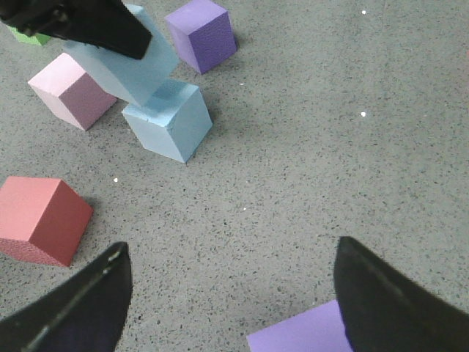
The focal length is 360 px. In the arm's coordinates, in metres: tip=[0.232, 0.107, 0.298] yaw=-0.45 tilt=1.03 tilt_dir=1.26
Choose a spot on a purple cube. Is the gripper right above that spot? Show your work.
Purple cube: pixel (199, 26)
Spot straight below the gripper: (292, 348)
Offset right in the picture ≈ -0.071 m
Offset up in the picture ≈ 0.349 m
Picture right, in the arm's axes = (cos(yaw), sin(yaw)) = (cos(-0.45), sin(-0.45)) = (0.900, -0.435)
Picture up, in the arm's axes = (-sin(yaw), cos(yaw)) = (0.435, 0.900)
Move = offset right × picture right + offset up × picture up = -0.071 × (0.900, -0.435) + 0.349 × (0.435, 0.900) = (0.088, 0.345) m
Goal = tip + move = (0.232, 0.107) + (0.088, 0.345) = (0.320, 0.452) m
Distance to move = √(0.088² + 0.345²) = 0.356 m
Lined up (within 0.02 m)? 0.356 ≥ 0.02, so no
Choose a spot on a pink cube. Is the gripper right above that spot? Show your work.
Pink cube: pixel (45, 216)
Spot straight below the gripper: (292, 348)
Offset right in the picture ≈ -0.200 m
Offset up in the picture ≈ 0.113 m
Picture right, in the arm's axes = (cos(yaw), sin(yaw)) = (cos(-0.45), sin(-0.45)) = (0.900, -0.435)
Picture up, in the arm's axes = (-sin(yaw), cos(yaw)) = (0.435, 0.900)
Move = offset right × picture right + offset up × picture up = -0.200 × (0.900, -0.435) + 0.113 × (0.435, 0.900) = (-0.131, 0.189) m
Goal = tip + move = (0.232, 0.107) + (-0.131, 0.189) = (0.101, 0.296) m
Distance to move = √((-0.131)² + 0.189²) = 0.230 m
Lined up (within 0.02 m)? 0.230 ≥ 0.02, so no
